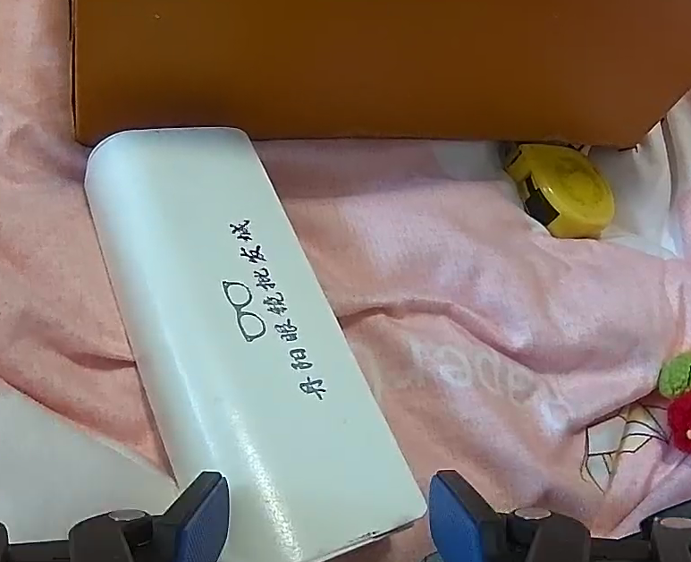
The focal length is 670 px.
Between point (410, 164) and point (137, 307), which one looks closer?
point (137, 307)

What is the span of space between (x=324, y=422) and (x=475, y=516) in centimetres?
7.8

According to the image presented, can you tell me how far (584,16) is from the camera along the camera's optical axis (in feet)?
0.80

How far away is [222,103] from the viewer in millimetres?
242

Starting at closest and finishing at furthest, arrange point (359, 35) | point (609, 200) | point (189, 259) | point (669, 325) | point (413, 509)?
point (413, 509), point (189, 259), point (359, 35), point (669, 325), point (609, 200)

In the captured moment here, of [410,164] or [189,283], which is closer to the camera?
[189,283]

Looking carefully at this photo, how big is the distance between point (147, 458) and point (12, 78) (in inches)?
6.32

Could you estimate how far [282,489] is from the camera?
0.17 metres

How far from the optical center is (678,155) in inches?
13.73

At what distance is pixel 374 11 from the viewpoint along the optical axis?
0.724 ft

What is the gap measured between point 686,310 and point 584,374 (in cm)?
8.0

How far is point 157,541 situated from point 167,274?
10.8cm

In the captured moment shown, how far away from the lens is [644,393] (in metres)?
0.27

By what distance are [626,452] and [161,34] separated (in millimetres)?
249

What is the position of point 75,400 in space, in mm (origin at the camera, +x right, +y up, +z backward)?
(-81, -35, -186)

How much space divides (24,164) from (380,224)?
13.7cm

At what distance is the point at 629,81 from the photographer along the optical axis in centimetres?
28.9

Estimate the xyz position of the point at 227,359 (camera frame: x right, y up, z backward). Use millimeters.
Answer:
(-33, -22, -185)

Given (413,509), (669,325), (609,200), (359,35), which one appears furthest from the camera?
(609,200)

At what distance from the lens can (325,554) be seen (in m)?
0.16

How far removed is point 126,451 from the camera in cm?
18.5

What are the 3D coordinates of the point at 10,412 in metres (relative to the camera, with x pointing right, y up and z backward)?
(-0.088, -0.033, -0.158)

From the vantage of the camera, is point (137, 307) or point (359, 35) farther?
point (359, 35)
